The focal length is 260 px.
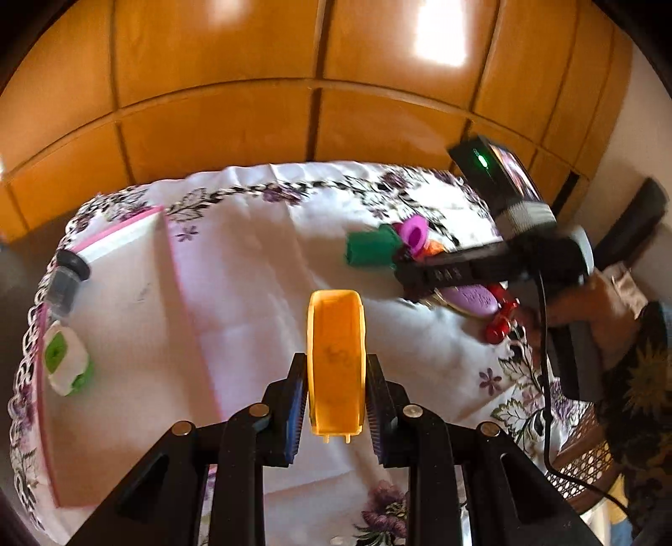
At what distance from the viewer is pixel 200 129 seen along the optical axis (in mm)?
355

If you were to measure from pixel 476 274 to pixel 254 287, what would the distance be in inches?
7.57

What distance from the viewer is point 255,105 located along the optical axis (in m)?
0.357

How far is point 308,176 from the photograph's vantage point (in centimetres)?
40.0

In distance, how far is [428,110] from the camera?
44.2cm

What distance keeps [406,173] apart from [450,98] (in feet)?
0.809

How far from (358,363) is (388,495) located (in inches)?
4.70

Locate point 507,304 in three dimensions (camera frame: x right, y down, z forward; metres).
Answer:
(0.200, 0.013, 0.249)

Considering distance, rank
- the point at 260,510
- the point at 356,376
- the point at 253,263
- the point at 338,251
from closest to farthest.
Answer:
the point at 260,510 < the point at 356,376 < the point at 253,263 < the point at 338,251

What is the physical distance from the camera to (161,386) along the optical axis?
0.532 ft

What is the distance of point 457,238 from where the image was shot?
0.354m

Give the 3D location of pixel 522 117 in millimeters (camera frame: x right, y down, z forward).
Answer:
(558, -522, 471)

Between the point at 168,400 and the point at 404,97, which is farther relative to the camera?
the point at 404,97

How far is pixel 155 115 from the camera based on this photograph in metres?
0.292

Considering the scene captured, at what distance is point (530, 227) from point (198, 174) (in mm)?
464

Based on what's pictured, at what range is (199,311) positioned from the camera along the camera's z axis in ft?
0.699

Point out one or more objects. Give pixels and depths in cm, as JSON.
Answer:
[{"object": "upright yellow plastic block", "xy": [335, 366], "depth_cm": 10.4}, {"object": "pink-edged white tray", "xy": [126, 319], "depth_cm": 18.9}, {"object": "white embroidered tablecloth", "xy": [261, 286], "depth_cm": 24.3}]

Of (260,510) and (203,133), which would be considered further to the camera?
(203,133)
